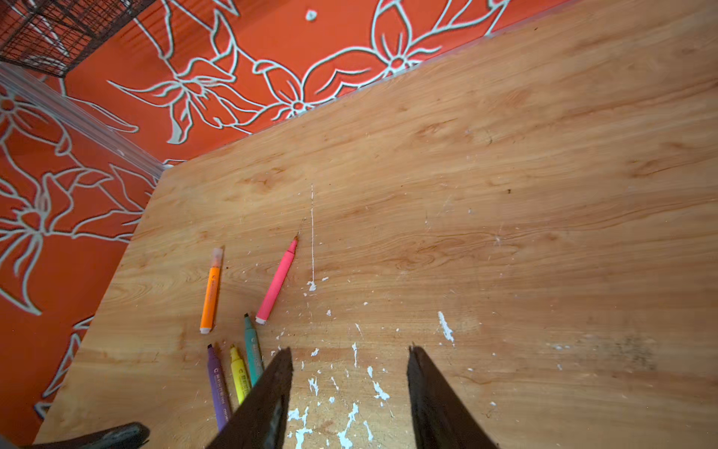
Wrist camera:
Seen from the camera, the surface at <465, 321> lies at a depth of 0.25 metres.
Seen from the camera, the surface at <261, 417> lies at a depth of 0.06 metres.
Seen from the camera, the surface at <234, 91> lies at a depth of 0.55 metres.
Seen from the camera, the surface at <117, 115> lies at a depth of 0.62 metres.
Seen from the camera, the surface at <477, 305> lies at a depth of 0.25 metres.
Seen from the camera, the surface at <570, 64> lies at a depth of 0.33 metres.
Seen from the camera, the surface at <567, 341> lies at a depth of 0.21 metres.
The vector from the surface at <465, 321> to the surface at <261, 417> has a length of 0.24 metres.
